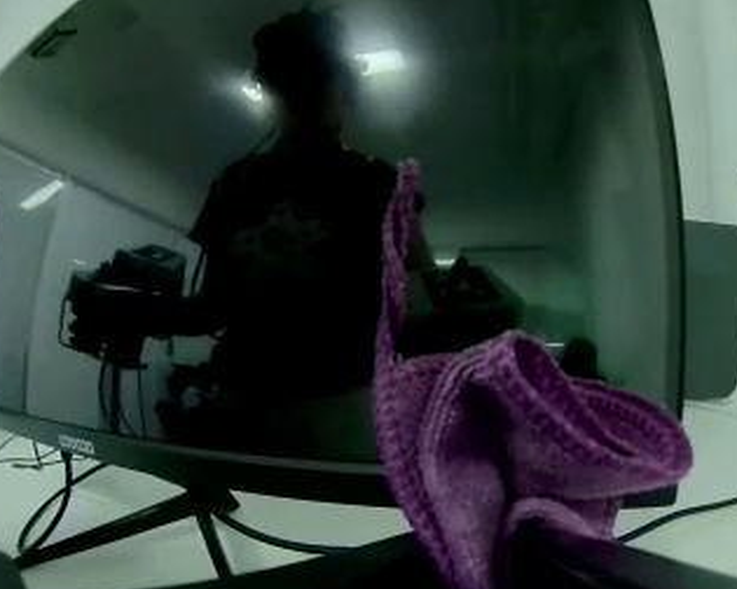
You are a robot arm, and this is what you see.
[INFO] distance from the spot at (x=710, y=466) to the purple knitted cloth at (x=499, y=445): 13.6 inches
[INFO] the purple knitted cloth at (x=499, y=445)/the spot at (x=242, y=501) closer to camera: the purple knitted cloth at (x=499, y=445)
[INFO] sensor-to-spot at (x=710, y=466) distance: 8.4 inches
